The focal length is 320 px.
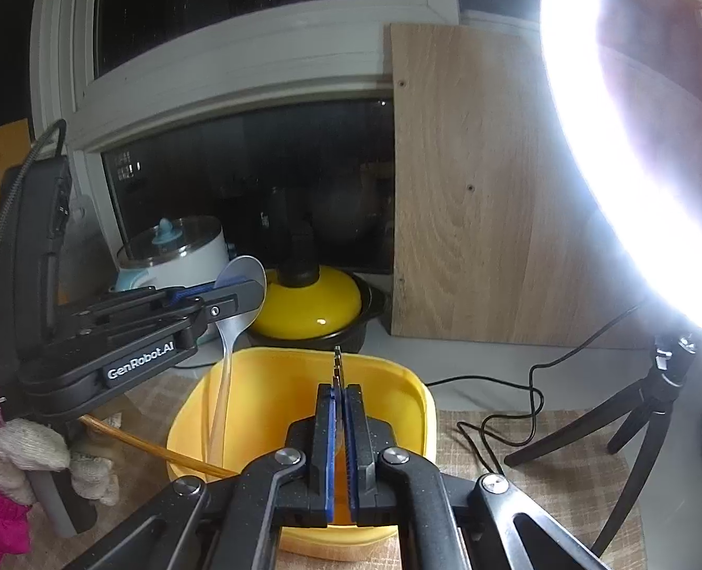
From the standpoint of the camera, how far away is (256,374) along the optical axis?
208mm

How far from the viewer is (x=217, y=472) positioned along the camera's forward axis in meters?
0.14

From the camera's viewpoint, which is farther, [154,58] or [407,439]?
[154,58]

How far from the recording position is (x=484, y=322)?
41.2cm

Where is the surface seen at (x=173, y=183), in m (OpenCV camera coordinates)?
(-0.335, -0.200, 0.526)

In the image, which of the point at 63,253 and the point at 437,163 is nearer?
the point at 437,163

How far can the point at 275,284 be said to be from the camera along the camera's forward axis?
0.37 m

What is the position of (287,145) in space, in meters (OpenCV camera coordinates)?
(-0.096, -0.220, 0.465)

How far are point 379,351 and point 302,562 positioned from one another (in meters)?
0.28

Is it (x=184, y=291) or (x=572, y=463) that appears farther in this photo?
(x=572, y=463)

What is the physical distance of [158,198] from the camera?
21.55 inches

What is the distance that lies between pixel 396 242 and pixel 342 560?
346 mm

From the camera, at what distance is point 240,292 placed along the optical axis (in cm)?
18.4

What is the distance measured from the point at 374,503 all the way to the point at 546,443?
9.63 inches

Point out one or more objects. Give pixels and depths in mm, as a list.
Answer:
- yellow tub (413, 389): 183 mm
- checked cloth (567, 486): 218 mm

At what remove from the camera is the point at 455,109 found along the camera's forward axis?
1.036 ft

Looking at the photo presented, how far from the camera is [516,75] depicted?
280 millimetres

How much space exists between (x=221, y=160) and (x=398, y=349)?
0.42 m
